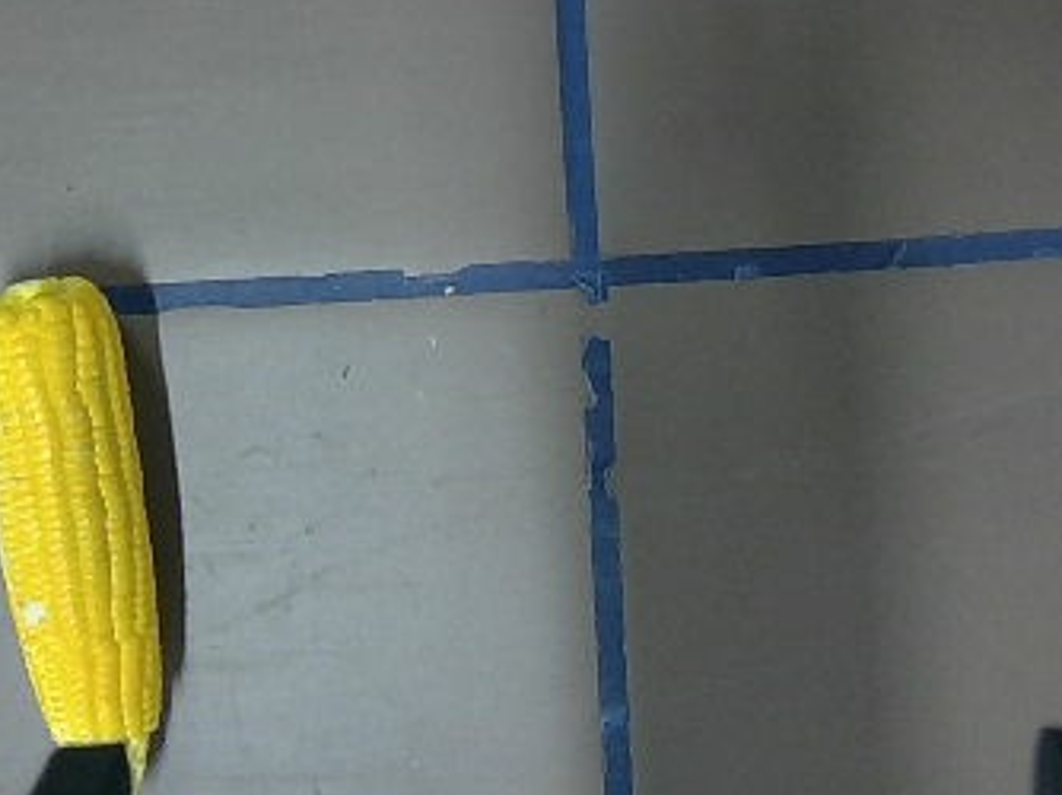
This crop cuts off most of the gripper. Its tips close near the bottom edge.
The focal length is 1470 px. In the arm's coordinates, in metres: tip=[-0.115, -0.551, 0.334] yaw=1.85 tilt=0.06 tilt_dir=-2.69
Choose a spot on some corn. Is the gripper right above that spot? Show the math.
Corn: pixel (49, 380)
Going straight down, the gripper lands at: (512, 353)
Error right in the image: about -0.149 m
Error up in the image: about 0.000 m
Image right, in the arm's axes = (cos(yaw), sin(yaw)) = (cos(1.85), sin(1.85)) = (-0.276, 0.961)
Image up, in the arm's axes = (-sin(yaw), cos(yaw)) = (-0.961, -0.276)
Move = error right * image right + error up * image up = -0.149 * (-0.276, 0.961) + 0.000 * (-0.961, -0.276) = (0.041, -0.143) m
New position = tip + move = (-0.115, -0.551) + (0.041, -0.143) = (-0.074, -0.694) m
Distance to move = sqrt(0.041^2 + (-0.143)^2) = 0.149 m
Lined up (within 0.02 m)? 0.149 >= 0.02, so no
